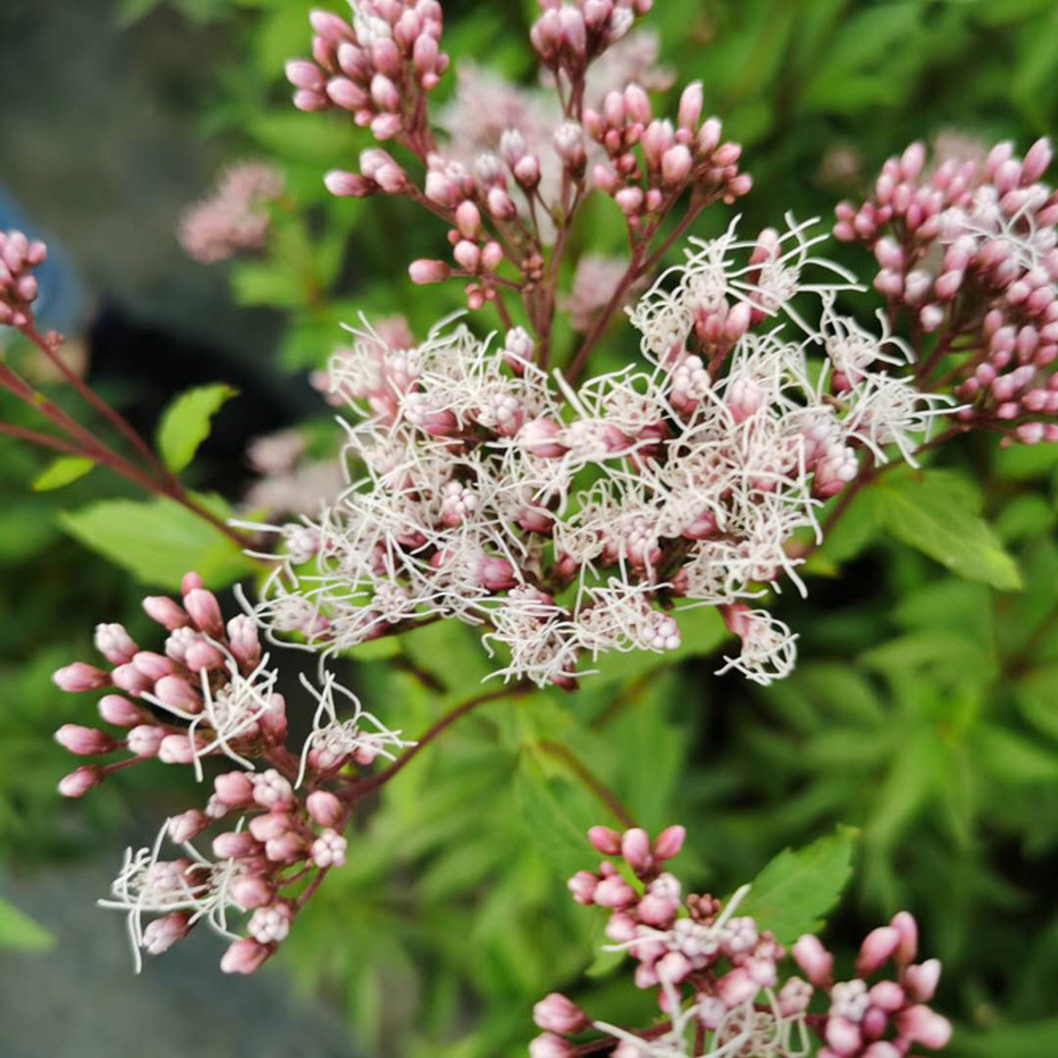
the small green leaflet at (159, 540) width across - 12 mm
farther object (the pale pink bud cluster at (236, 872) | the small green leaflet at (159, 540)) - The small green leaflet
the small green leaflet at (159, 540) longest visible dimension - 27 mm
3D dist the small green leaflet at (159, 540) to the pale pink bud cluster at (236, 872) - 59 mm
